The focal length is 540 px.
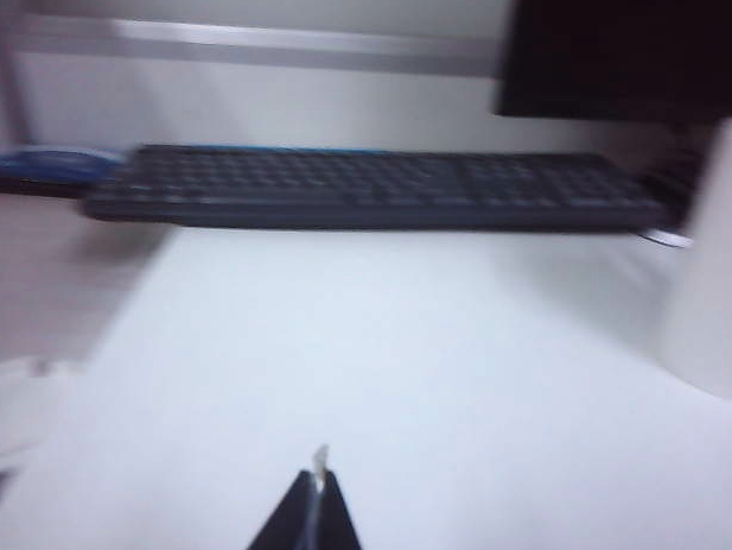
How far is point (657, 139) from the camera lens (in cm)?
58.6

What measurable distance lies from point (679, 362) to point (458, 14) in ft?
1.37

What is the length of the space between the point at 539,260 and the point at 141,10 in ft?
1.55

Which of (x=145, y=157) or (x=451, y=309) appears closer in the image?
(x=451, y=309)

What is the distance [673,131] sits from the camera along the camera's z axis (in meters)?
0.54

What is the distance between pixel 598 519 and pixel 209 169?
0.37 m

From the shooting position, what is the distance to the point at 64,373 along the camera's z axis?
0.33 m

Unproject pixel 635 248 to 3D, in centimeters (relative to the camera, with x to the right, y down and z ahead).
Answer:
(20.4, -2.0, 40.8)

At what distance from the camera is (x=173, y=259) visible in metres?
0.36

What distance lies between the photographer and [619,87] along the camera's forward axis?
1.312 feet

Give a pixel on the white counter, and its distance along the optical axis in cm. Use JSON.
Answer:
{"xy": [374, 355], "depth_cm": 28.8}

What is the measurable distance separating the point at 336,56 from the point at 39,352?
1.281 ft

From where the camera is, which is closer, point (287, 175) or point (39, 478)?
point (39, 478)

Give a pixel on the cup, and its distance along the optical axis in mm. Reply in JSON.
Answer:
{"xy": [706, 297], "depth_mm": 260}

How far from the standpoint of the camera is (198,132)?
23.84 inches

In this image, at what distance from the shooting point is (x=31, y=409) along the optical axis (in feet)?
1.00

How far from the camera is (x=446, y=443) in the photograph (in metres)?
0.24

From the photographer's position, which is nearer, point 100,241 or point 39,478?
point 39,478

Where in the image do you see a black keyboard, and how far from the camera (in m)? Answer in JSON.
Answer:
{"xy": [374, 188], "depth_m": 0.424}

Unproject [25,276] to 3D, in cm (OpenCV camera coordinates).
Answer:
(-26.8, 0.1, 42.9)
